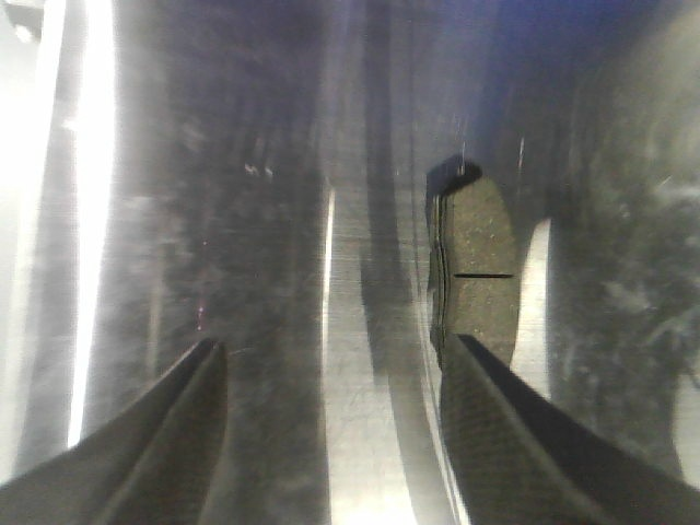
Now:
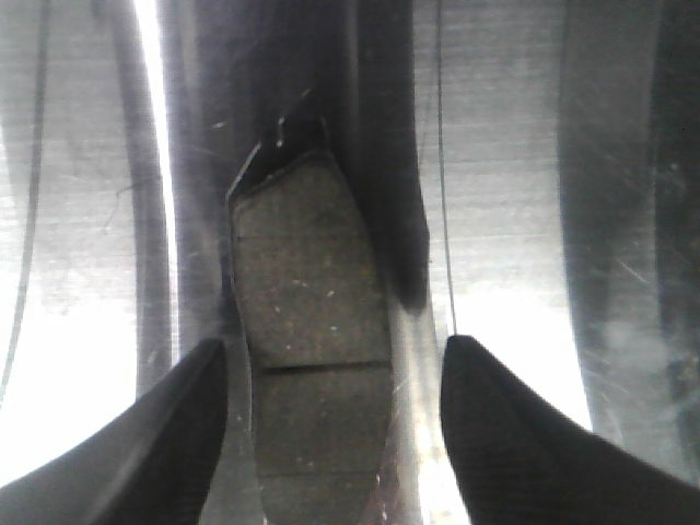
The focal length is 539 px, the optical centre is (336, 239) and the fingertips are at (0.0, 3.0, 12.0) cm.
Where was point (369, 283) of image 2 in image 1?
[509, 232]
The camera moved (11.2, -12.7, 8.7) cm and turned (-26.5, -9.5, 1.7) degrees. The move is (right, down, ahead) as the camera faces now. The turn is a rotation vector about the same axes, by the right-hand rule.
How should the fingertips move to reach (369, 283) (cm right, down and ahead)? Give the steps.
In image 1: (509, 232)
Lens distortion: small
Corrected for the turn = (509, 232) rotated by (26.5, 9.5, -1.7) degrees = (643, -59)
Parallax in y = -59 - 283 = -342 px
Pixels from centre = -59 - 239 = -298 px
Depth = (focal length * move down - pixels from centre * move ahead) / parallax = (539 * (-12.7) - (-298) * 8.7) / (-342) = (-6845.3 - (-2592.6)) / (-342) = -4252.7 / (-342) = 12.4 cm
Right of the camera = (x - centre x) * depth / focal length = (369 - 336) * 12.4 / 539 = 0.8 cm
Down from the camera = (y - centre y) * depth / focal length = (283 - 239) * 12.4 / 539 = 1.0 cm
Offset = (right, down, depth) - fingertips = (0.8, 1.0, 12.4) - (0.0, 3.0, 12.0) = (0.8, -2.0, 0.4) cm
If I closed now, would that point be between the fingertips? maybe
